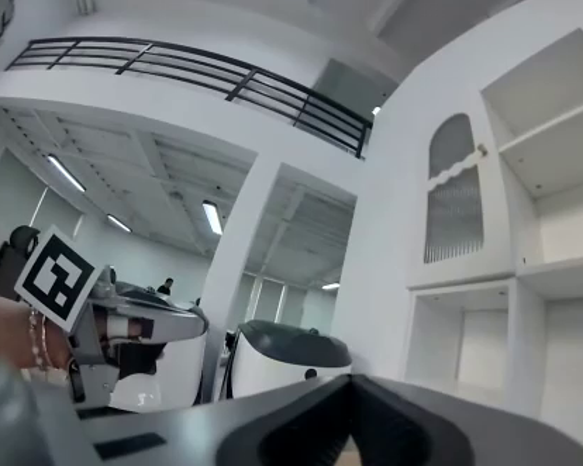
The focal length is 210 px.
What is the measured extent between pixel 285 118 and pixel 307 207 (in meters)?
1.161

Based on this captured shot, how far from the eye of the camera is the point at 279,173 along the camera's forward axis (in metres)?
2.122

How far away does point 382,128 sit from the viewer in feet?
6.998

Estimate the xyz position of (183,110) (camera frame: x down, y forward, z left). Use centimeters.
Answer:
(-113.0, 189.6, 103.4)

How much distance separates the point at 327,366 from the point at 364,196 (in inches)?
60.12

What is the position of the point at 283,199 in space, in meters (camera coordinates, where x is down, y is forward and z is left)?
(-0.452, 2.929, 0.110)

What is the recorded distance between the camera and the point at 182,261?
6.235 meters

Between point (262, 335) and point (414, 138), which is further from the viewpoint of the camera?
point (414, 138)

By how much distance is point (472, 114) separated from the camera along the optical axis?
18.33 inches

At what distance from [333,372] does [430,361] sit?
45.7cm

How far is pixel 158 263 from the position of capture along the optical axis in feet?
19.991

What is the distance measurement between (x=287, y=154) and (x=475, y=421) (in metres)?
2.113

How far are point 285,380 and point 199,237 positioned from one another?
514.2 centimetres

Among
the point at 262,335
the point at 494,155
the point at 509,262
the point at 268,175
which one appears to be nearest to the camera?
the point at 509,262

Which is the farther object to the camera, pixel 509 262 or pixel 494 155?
pixel 494 155

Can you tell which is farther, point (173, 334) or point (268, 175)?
point (268, 175)

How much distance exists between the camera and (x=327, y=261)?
4.750 meters

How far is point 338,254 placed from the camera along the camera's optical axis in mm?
4209

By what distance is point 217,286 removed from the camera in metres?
1.498

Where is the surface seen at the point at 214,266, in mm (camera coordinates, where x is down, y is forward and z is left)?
(229, 1548, 557)

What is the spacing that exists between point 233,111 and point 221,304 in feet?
5.635

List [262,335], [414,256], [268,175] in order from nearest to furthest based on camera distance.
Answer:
1. [414,256]
2. [262,335]
3. [268,175]

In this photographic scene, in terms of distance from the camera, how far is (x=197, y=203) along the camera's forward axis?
144.37 inches
